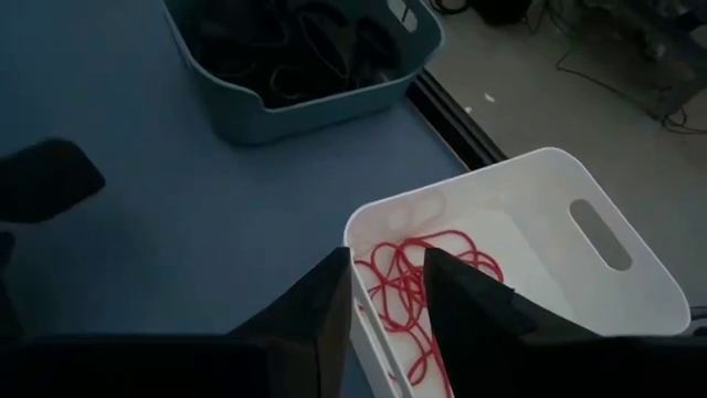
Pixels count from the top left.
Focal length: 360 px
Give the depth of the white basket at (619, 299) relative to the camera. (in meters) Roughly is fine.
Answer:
0.25 meters
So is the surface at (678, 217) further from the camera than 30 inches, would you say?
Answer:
yes
